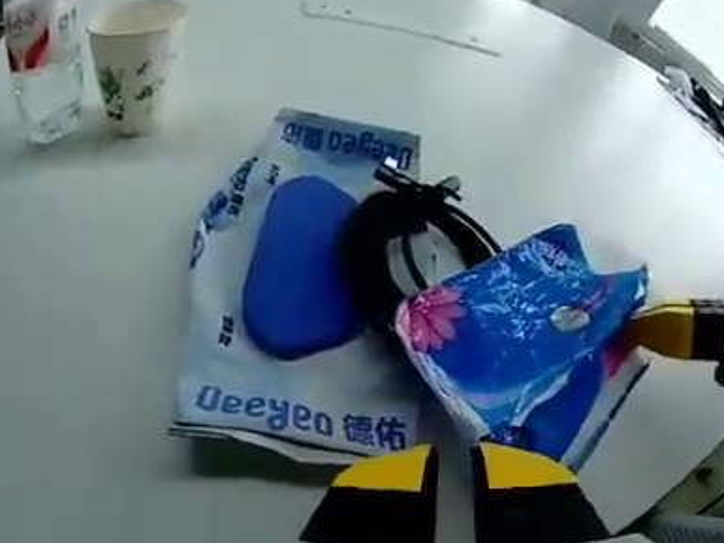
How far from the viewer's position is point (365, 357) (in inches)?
7.36

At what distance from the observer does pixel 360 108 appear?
315 mm

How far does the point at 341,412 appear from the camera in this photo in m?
0.16

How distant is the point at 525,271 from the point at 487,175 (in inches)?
5.94

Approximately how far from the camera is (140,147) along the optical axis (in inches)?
9.23

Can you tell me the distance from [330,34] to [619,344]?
16.29 inches

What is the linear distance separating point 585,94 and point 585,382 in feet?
1.87

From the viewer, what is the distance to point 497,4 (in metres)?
0.74

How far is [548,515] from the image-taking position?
60mm

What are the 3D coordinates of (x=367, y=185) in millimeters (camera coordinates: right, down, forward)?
(3, -55, 250)

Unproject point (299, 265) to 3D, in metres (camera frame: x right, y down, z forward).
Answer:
(-0.032, -0.003, 0.201)

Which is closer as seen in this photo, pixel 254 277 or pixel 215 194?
pixel 254 277

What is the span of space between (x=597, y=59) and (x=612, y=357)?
91.6cm

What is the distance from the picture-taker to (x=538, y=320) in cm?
16.1

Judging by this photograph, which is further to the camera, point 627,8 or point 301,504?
point 627,8

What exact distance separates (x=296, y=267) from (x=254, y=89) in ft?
0.61

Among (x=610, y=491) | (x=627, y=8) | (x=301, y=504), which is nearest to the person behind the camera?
(x=301, y=504)

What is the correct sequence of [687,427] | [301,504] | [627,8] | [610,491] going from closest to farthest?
[301,504]
[610,491]
[687,427]
[627,8]

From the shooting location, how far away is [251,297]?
0.609 feet

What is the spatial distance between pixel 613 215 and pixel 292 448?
1.168 feet

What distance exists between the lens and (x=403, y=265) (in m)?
0.22

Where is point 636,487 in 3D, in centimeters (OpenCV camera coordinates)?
(15.7, 13.5, 17.0)

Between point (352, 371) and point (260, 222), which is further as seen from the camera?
point (260, 222)
